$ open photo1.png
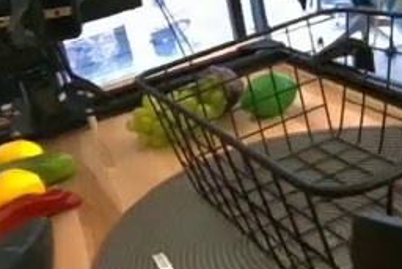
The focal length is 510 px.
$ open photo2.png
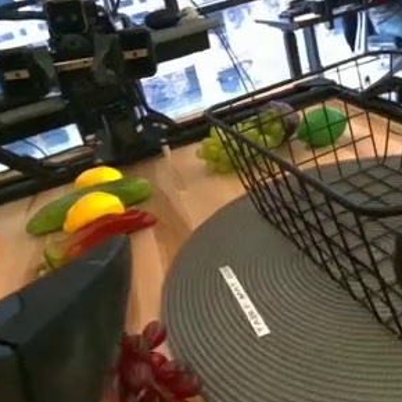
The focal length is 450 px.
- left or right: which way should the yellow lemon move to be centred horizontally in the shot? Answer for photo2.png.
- right
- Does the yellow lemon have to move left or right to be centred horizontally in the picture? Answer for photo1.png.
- right
